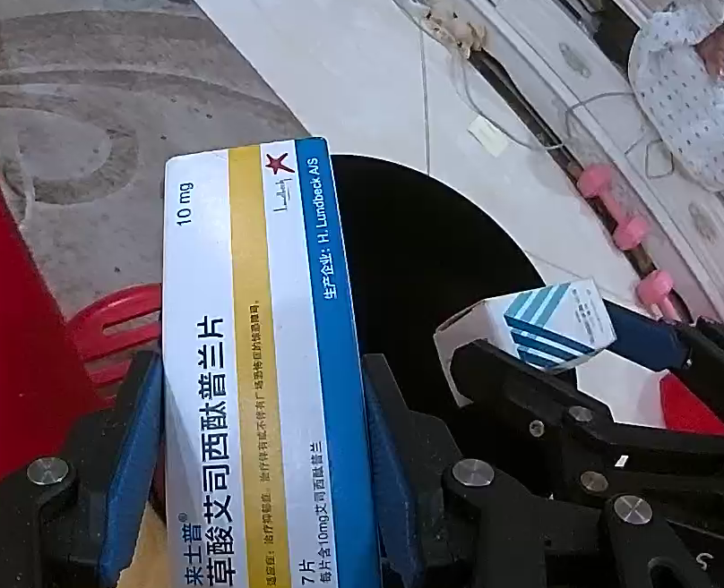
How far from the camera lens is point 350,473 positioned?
0.10 metres

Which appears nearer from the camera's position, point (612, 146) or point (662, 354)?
point (662, 354)

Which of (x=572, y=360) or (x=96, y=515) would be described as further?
(x=572, y=360)

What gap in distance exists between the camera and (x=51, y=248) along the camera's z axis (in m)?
0.54

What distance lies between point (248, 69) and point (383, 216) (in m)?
0.68

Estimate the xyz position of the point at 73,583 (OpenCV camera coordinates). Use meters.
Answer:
(-0.038, 0.043, 0.063)

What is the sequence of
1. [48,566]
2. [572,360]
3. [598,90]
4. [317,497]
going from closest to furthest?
[48,566] < [317,497] < [572,360] < [598,90]

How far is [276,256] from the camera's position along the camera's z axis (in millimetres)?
122

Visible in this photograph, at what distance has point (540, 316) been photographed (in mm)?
204

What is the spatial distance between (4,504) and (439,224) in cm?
23.8

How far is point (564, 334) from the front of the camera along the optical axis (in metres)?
0.20

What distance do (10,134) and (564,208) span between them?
1.00 metres

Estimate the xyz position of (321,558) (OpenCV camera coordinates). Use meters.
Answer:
(-0.006, 0.051, 0.098)

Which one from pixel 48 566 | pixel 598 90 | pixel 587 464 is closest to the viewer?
pixel 48 566

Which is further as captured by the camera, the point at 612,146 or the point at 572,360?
the point at 612,146

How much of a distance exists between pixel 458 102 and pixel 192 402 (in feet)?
3.54

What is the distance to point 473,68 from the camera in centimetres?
119.0

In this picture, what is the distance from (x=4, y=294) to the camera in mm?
125

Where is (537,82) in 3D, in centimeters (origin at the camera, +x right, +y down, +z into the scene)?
(40.6, -45.3, 112.9)

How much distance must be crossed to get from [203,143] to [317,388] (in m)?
0.67

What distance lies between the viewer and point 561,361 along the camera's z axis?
199 mm

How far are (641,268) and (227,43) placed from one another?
0.98 m

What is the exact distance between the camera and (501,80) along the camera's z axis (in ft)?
3.88
